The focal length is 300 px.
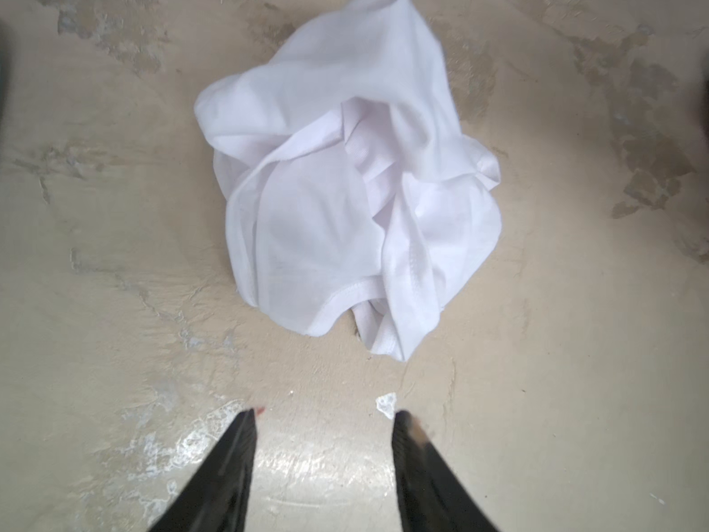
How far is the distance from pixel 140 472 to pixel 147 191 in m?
0.172

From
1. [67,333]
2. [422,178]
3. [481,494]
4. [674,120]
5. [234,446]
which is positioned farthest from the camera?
[674,120]

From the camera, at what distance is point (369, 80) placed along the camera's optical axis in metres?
0.125

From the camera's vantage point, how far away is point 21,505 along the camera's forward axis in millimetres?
164

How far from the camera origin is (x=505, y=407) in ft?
0.846

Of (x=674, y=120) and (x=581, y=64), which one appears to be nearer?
(x=581, y=64)

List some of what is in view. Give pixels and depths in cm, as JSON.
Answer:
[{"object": "stitched hem", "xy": [349, 289], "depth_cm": 19.5}]

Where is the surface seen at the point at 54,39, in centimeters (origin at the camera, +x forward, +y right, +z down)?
(18.8, -21.2, -15.0)

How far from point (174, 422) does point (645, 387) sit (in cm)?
38.8

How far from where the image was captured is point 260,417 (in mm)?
205

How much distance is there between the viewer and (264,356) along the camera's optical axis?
0.688 feet

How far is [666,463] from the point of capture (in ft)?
0.966

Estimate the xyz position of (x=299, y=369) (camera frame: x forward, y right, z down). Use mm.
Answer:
(216, -40, 69)

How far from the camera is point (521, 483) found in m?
0.255

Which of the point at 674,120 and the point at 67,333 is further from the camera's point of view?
the point at 674,120

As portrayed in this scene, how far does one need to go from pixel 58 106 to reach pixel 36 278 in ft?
0.364

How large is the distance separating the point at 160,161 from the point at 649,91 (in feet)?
1.531

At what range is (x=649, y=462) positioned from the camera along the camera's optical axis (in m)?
0.290
